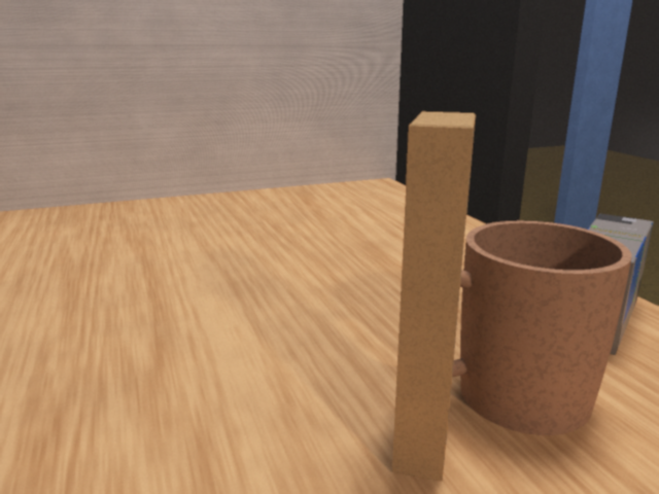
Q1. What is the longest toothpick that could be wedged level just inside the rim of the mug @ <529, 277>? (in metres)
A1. 0.083

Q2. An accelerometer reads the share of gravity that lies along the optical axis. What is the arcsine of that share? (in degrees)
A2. 20

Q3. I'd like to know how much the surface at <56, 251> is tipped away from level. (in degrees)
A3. 0

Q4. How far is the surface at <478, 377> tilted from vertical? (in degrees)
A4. 5

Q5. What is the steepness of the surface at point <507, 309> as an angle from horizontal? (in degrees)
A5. 89

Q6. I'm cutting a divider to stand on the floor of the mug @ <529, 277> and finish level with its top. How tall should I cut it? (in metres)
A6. 0.102

